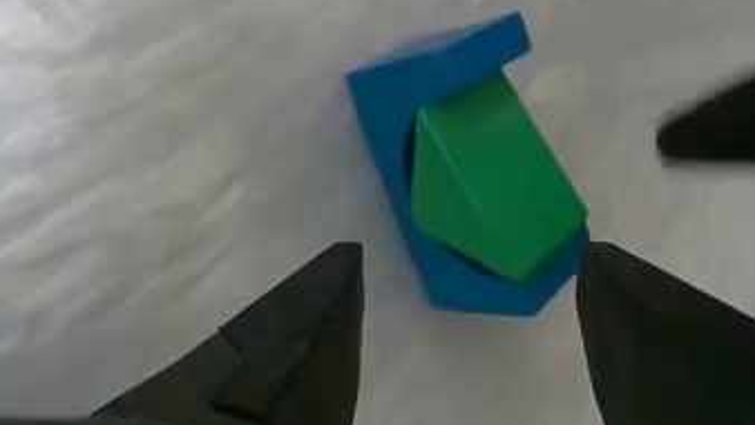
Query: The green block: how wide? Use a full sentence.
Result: From the image, the width of the green block is estimated at 1.3 inches.
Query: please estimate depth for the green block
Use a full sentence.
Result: From the lens, the green block is about 5.7 inches away.
